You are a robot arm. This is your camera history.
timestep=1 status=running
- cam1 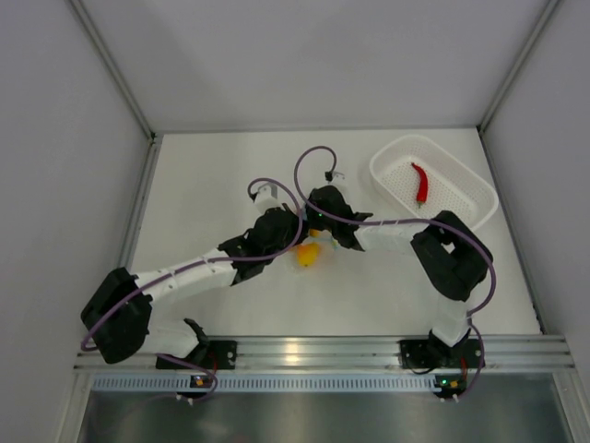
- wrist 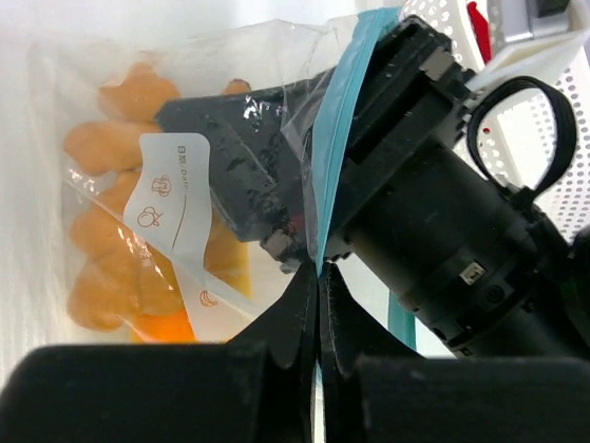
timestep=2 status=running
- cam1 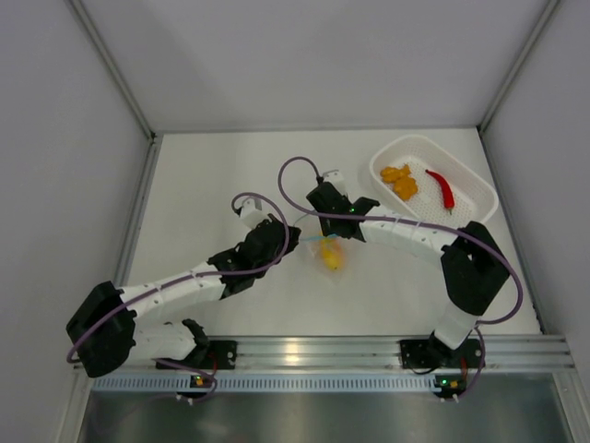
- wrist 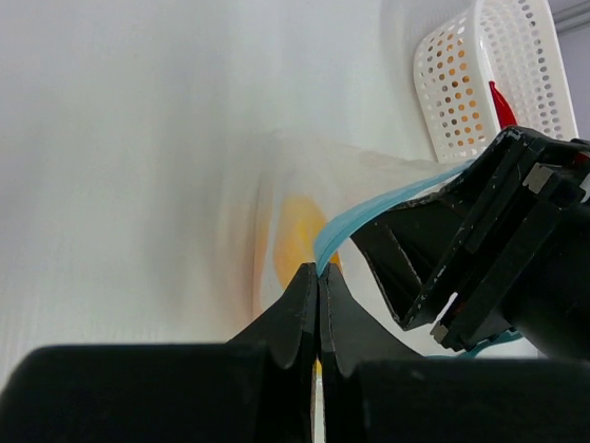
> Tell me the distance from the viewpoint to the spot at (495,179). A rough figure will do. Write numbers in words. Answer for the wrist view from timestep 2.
Fifteen centimetres.
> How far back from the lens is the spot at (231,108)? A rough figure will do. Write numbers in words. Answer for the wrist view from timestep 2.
Twenty-nine centimetres.
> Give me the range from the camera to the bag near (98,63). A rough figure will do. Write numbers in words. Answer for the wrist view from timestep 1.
Twenty-four centimetres.
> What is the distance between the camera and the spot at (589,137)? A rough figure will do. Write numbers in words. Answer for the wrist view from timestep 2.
Sixty-four centimetres.
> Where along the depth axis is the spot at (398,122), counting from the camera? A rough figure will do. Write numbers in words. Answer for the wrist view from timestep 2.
Forty-one centimetres.
